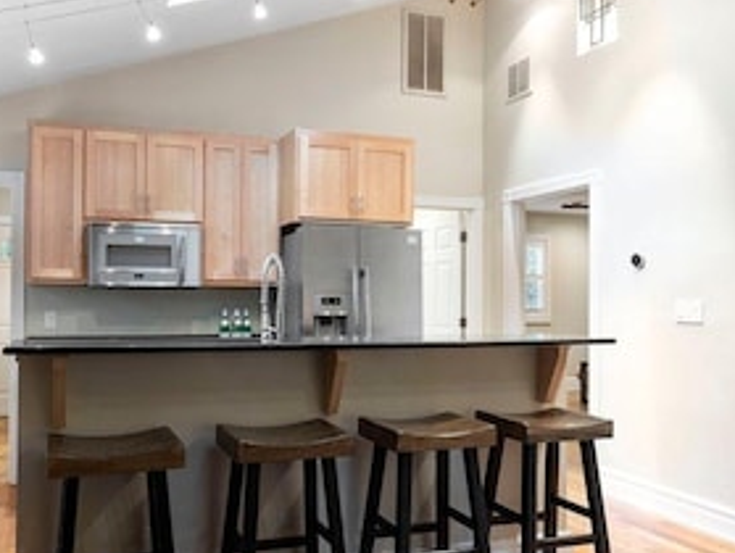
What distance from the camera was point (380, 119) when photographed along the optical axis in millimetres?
5771

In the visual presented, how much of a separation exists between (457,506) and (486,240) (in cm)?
319

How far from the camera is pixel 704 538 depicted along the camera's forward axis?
13.1 ft

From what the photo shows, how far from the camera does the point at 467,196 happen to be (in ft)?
19.9

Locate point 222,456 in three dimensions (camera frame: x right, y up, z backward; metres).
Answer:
(-0.58, -0.71, -2.75)

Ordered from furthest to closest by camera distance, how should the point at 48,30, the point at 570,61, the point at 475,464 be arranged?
the point at 570,61, the point at 48,30, the point at 475,464

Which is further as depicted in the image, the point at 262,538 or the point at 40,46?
the point at 40,46

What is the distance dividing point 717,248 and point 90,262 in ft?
11.8

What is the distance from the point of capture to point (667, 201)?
4384 mm

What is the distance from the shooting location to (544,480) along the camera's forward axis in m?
3.36

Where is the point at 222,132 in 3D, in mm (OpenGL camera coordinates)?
(-1079, 1037, -5147)

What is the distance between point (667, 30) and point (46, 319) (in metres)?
4.22

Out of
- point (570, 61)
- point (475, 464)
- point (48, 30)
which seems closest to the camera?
point (475, 464)

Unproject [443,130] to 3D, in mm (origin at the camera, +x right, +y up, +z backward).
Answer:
(573, 1177, -5995)

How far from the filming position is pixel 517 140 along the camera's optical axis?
5.69 m

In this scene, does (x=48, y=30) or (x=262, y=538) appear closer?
(x=262, y=538)

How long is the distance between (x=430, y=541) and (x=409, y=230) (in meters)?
2.49

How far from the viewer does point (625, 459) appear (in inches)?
182

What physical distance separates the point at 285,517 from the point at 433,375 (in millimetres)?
858

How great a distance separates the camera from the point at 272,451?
7.88ft

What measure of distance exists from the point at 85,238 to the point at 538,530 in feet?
10.2

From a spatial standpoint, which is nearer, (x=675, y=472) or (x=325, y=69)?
(x=675, y=472)

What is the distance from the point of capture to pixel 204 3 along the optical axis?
4.19 m
